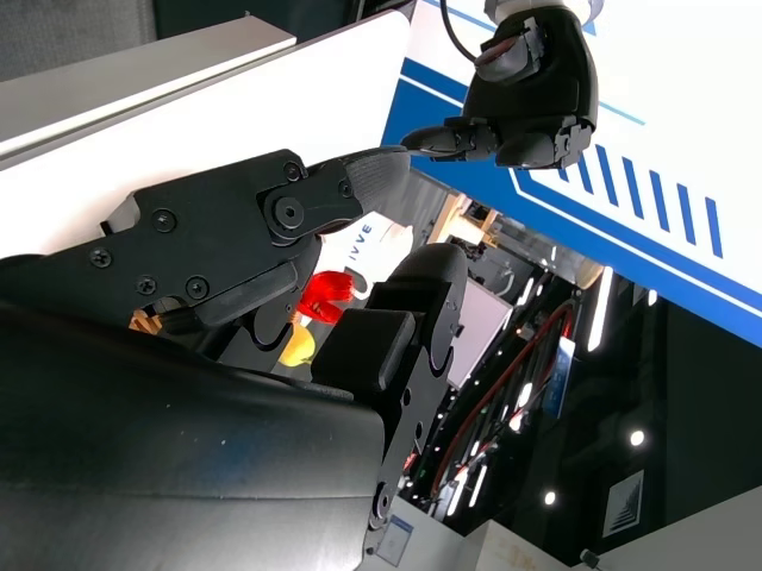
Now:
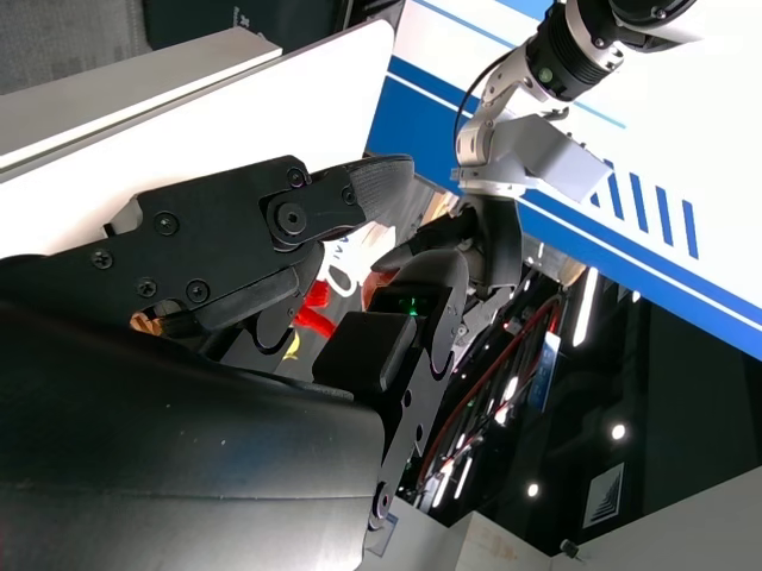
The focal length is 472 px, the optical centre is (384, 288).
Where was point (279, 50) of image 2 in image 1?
[292, 39]
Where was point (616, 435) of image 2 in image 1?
[634, 442]
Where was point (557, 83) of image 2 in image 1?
moved
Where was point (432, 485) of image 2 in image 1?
[447, 494]
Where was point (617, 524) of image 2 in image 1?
[638, 533]
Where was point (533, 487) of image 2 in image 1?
[550, 495]
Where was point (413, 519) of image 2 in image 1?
[428, 528]
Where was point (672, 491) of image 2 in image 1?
[695, 499]
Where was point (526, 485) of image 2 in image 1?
[543, 493]
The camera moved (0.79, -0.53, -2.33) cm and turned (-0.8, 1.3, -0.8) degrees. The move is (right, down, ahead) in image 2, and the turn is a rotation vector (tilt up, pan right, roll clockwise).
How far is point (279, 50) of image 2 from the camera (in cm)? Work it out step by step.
Same point in image 1: (292, 39)
Lens distortion: small
With the camera's turn undone = (292, 39) rotated by (0.8, -1.3, 0.8) degrees = (284, 28)
Shift in y = 28 - 50 = -22 px
Pixels from centre = 28 - 288 = -260 px
Depth = (focal length * move down - pixels from centre * move ahead) / shift = (472 * (-0.53) - (-260) * (-2.33)) / (-22) = (-250.16 - 605.8) / (-22) = -855.96 / (-22) = 38.9 cm
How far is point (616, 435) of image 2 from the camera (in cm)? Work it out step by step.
Same point in image 1: (634, 442)
Lens distortion: small
With the camera's turn undone = (634, 442) rotated by (0.8, -1.3, 0.8) degrees = (617, 436)
Shift in x = 617 - 616 = 1 px, too small to triangulate
Depth ≈ 334.6 cm
